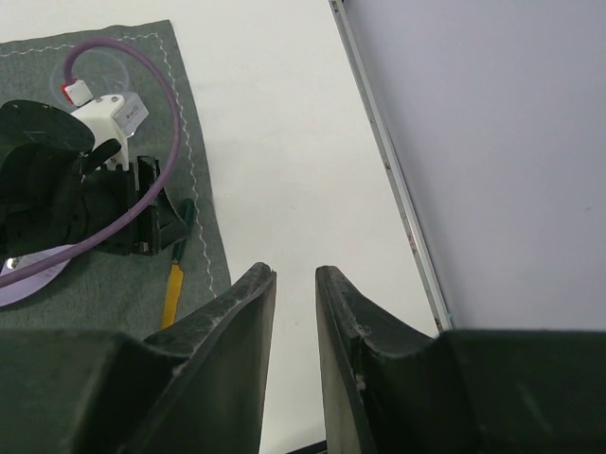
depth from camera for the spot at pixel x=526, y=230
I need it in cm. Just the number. 36.5
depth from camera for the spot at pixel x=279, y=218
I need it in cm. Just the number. 50.0
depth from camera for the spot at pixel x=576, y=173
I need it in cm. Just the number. 30.3
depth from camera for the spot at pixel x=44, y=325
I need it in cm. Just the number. 42.0
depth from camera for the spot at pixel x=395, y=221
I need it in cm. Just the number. 52.6
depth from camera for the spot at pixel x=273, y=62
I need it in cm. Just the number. 56.4
